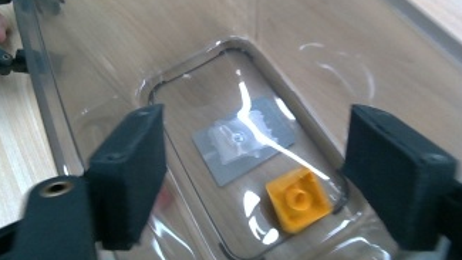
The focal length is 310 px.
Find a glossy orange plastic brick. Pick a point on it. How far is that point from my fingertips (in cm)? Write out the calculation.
Where the fingertips would meet: pixel (255, 124), depth ≈ 11.2 cm
Glossy orange plastic brick: pixel (302, 202), depth ≈ 21.7 cm
Forward = object depth - fingertip depth = 21.7 - 11.2 = 10.5 cm
Right of the fingertips ≈ 4.1 cm
Down from the fingertips ≈ 6.1 cm
Total distance = √(forward² + right² + down²) = √(10.5² + 4.1² + 6.1²) = 12.8 cm
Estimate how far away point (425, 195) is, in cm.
7.0
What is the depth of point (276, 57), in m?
0.286
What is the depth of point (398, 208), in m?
0.076
